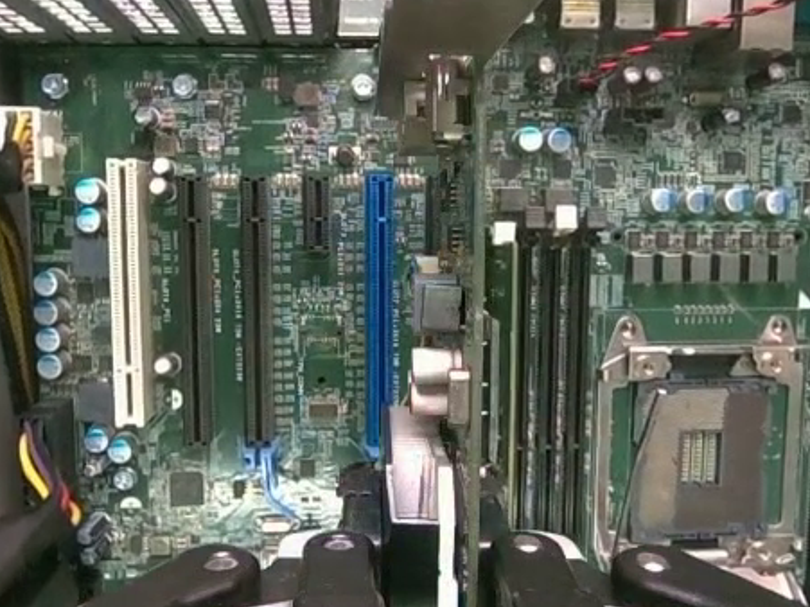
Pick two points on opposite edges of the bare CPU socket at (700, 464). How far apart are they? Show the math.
Physical size ≈ 7.6 cm
Opposite edges: (698, 546), (705, 342)
Size in pixels = sqrt((705 - 698)^2 + (546 - 342)^2) = 204 px
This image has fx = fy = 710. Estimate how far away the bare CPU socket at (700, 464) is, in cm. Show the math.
Distance = focal length * physical size / size in pixels = 710 * 7.6 / 204 = 26.5 cm
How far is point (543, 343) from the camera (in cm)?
24.3
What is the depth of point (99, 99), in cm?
23.1
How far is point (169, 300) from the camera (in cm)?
23.8
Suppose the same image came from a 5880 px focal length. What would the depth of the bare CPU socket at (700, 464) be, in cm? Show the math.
Distance = focal length * physical size / size in pixels = 5880 * 7.6 / 204 = 219.1 cm
